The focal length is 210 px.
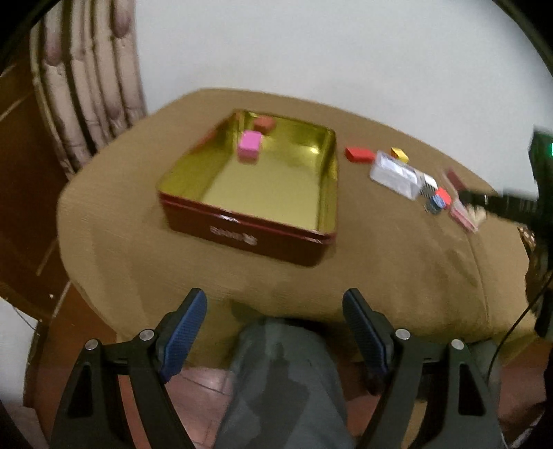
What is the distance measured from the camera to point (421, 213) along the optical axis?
0.980ft

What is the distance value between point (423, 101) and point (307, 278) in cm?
62.8

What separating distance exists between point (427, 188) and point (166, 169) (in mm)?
451

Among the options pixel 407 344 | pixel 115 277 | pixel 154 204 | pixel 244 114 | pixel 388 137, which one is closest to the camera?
pixel 407 344

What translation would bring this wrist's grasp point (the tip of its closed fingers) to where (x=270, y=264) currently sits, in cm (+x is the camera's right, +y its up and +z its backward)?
(-0.4, 0.5, -8.7)

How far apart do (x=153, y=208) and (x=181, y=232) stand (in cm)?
6.3

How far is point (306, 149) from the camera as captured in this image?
1.137 feet

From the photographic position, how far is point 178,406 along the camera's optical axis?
19.71 inches

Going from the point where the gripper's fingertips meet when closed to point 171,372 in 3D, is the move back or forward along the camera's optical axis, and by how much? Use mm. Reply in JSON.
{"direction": "back", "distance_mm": 68}

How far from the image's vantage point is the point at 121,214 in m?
0.232

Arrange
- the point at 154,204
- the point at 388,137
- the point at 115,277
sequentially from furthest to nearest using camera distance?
the point at 388,137
the point at 154,204
the point at 115,277

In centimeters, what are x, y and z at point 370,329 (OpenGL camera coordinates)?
(4.0, -3.9, -7.5)

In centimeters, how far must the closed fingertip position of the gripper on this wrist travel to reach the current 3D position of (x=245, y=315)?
9.4

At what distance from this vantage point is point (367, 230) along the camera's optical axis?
0.260 metres

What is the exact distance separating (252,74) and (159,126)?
34.7cm

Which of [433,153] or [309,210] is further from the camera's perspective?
[433,153]

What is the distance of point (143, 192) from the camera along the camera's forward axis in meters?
0.258

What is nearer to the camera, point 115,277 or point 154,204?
point 115,277

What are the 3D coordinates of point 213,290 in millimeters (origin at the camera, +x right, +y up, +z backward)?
(-60, -55, -199)

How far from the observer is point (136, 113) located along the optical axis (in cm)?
63.2

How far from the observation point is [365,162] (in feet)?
1.182

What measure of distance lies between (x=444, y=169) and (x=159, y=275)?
2.256ft

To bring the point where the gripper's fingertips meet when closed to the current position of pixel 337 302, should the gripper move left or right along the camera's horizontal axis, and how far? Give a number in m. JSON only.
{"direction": "right", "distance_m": 0.063}

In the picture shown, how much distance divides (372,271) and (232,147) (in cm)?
28.1

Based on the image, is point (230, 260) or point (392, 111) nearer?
point (230, 260)

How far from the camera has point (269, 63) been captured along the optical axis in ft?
1.564

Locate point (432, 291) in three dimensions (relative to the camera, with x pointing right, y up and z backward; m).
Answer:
(0.205, -0.073, -0.214)
